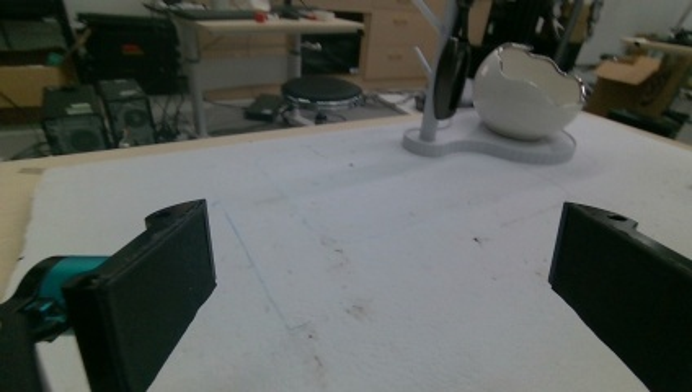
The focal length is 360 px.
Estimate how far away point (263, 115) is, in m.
2.162
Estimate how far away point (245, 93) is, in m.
2.361
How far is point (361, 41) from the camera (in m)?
2.686
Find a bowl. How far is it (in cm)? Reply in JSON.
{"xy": [529, 98], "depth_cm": 41.2}
